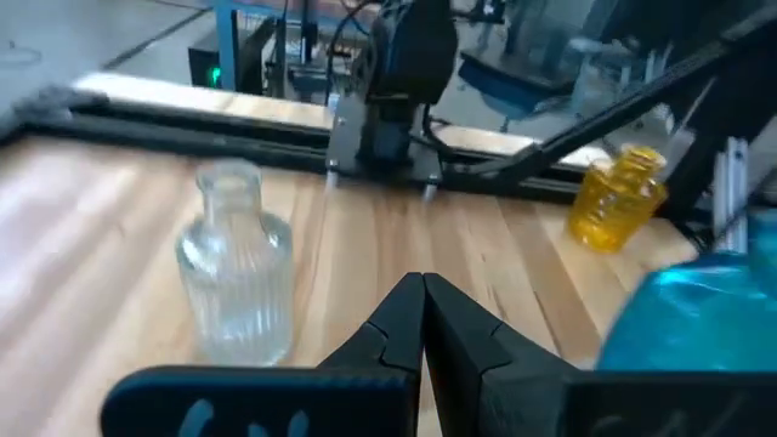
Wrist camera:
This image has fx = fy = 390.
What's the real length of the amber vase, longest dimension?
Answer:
It comes to about 111 millimetres.
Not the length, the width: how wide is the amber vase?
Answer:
About 73 millimetres.
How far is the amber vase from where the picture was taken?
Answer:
370 millimetres, roughly.
